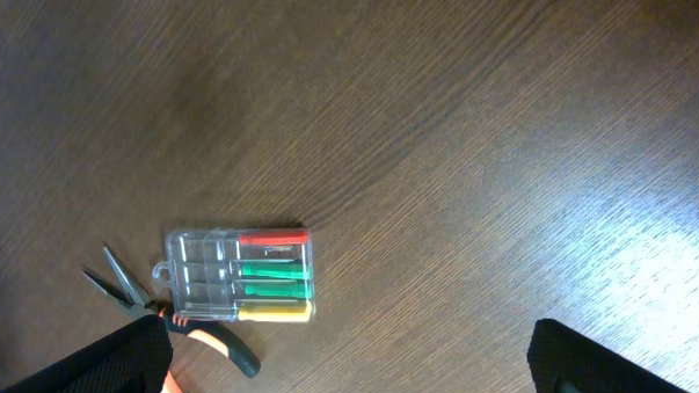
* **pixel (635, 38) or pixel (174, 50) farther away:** pixel (174, 50)
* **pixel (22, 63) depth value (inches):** 11.7
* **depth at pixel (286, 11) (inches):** 10.5
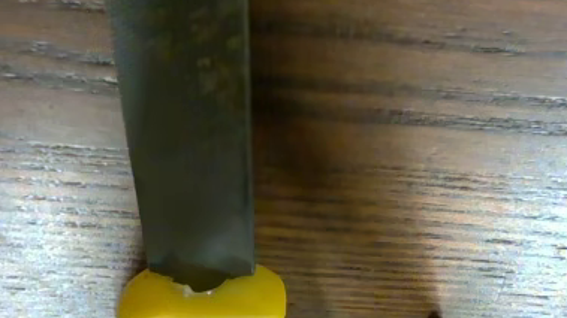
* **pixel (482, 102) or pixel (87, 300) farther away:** pixel (87, 300)
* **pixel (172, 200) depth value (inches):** 2.6
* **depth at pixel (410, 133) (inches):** 2.9
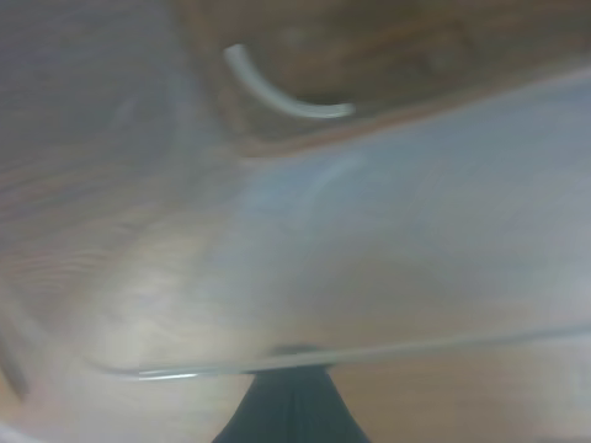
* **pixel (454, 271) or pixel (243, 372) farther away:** pixel (243, 372)
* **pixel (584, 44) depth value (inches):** 4.0
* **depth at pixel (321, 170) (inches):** 5.1
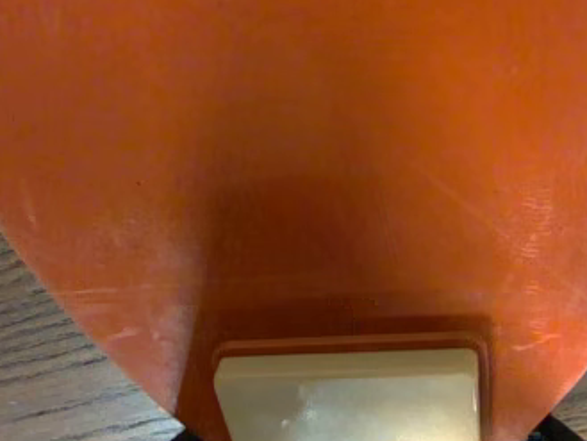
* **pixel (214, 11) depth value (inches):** 2.5
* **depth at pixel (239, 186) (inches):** 2.8
